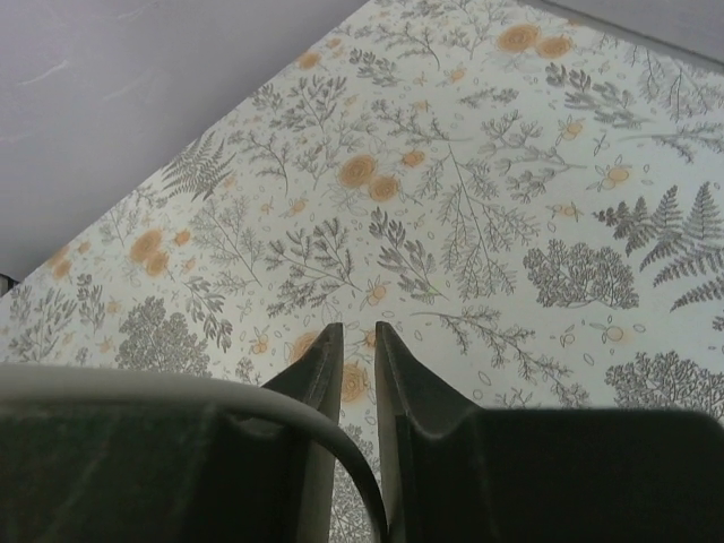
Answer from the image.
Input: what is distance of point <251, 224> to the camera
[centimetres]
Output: Estimated at 45.1 centimetres.
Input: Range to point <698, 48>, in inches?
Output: The depth is 14.0 inches.
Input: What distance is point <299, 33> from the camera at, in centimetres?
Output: I'd estimate 58.9 centimetres.
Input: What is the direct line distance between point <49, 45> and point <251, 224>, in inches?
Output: About 12.0 inches, straight-line.
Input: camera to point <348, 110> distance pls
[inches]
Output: The camera is 18.8 inches from point <348, 110>.
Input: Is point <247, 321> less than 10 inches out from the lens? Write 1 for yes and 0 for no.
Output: 0
